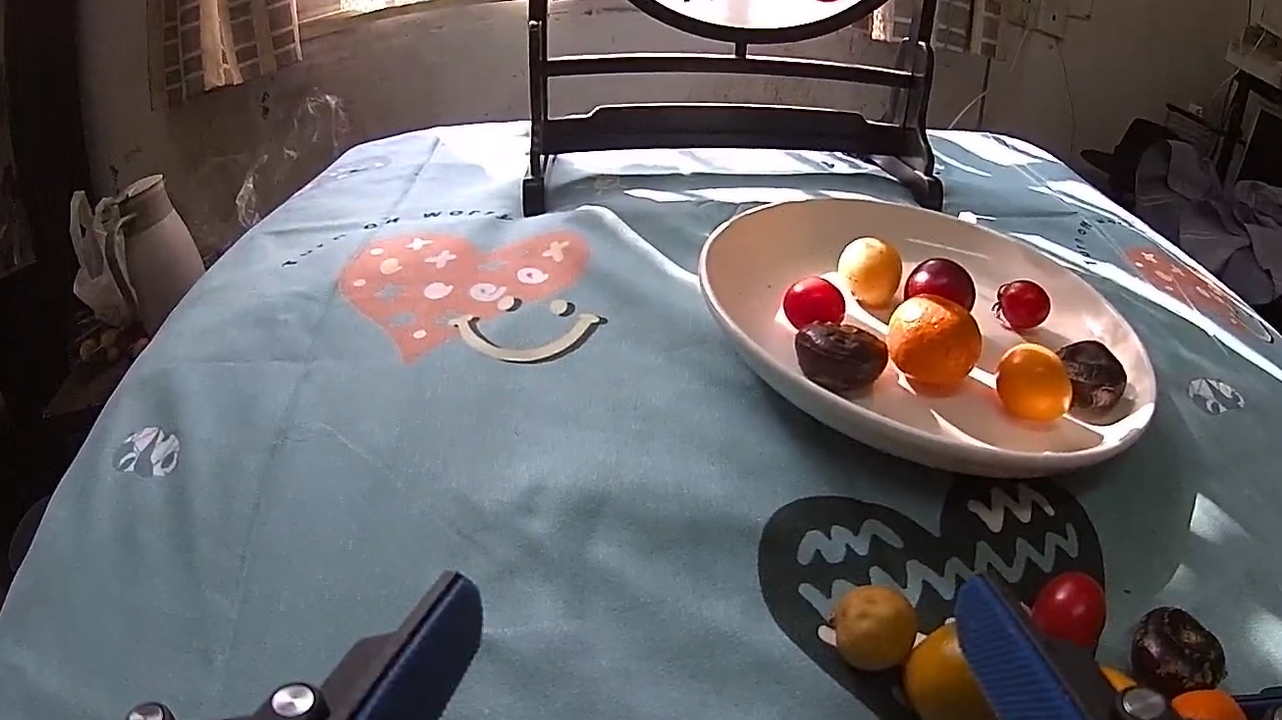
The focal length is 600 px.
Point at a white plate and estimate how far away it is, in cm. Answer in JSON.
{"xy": [752, 259], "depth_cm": 33.9}
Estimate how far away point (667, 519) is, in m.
0.22
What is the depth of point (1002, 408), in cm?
26.8
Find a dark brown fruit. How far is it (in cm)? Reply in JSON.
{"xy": [1095, 374], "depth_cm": 25.8}
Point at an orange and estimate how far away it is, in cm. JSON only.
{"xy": [932, 338], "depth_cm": 25.3}
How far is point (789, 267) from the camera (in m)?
0.35
